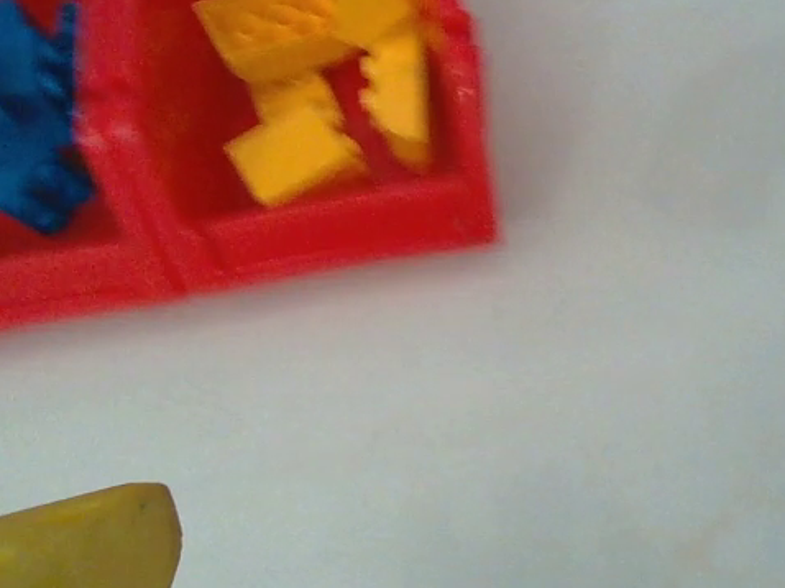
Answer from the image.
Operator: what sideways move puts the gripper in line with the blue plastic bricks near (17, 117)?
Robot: Left: 18.1cm.
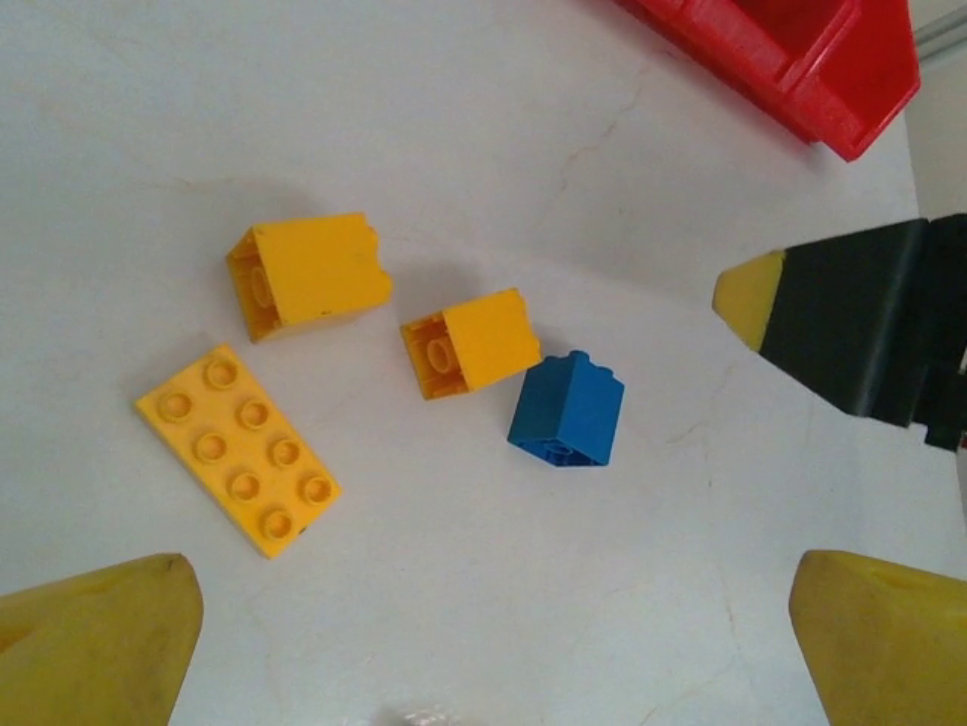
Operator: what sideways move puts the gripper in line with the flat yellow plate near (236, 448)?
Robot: Left: 7.9cm.
